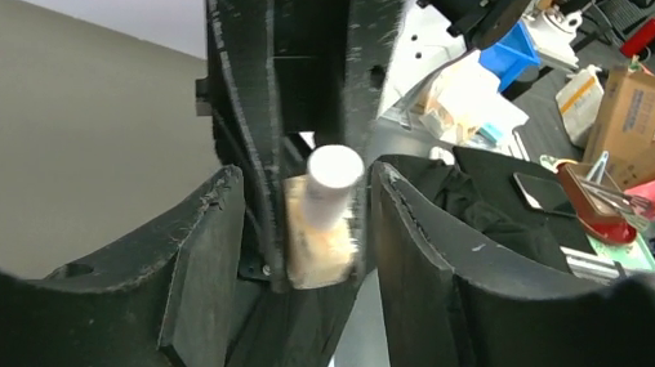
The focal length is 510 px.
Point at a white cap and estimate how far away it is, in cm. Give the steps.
Pixel: (334, 166)
Edge pixels: (307, 176), (350, 196)
Apparent size = √((350 − 307)² + (196 − 176)²) = 47 px
True size ≈ 1.5 cm
Distance = focal length × true size / apparent size = 510 × 1.5 / 47 = 16.3 cm
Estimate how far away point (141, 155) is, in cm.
63.5
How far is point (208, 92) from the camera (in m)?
0.215
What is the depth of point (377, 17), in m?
0.180
